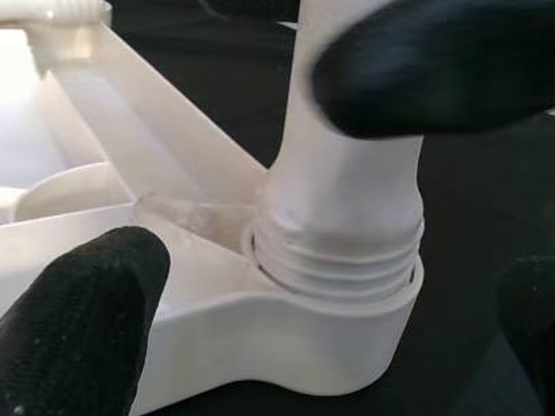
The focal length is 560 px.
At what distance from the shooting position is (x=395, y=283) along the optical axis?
0.516 ft

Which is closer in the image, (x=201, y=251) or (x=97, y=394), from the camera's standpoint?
(x=97, y=394)

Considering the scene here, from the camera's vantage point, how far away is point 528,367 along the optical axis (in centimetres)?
9.1

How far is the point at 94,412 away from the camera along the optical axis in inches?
2.68

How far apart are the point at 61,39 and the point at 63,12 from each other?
16 mm

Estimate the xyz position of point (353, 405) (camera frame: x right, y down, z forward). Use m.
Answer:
(0.024, 0.063, 0.175)

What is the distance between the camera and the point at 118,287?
7.6 cm

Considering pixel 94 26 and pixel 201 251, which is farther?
pixel 94 26

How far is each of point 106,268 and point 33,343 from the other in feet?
0.044

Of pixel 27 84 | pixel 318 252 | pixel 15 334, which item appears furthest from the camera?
pixel 27 84

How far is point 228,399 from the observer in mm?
172

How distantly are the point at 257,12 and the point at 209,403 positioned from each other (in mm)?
114

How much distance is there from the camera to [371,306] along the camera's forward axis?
0.517ft

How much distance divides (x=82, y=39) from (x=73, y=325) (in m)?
0.311

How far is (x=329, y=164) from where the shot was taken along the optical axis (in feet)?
0.446

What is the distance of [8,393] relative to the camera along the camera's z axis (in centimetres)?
5.9

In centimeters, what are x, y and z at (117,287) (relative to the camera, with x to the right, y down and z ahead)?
(-2.2, 1.1, 7.6)

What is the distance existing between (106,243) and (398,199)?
8.0cm

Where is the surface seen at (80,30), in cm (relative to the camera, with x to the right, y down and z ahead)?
(-12.1, -10.9, 33.9)

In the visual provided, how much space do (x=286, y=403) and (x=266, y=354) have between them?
2.0 cm

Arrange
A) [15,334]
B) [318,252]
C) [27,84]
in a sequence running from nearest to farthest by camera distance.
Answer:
[15,334] → [318,252] → [27,84]

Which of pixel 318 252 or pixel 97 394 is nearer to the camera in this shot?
pixel 97 394

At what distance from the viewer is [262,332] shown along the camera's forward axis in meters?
0.161
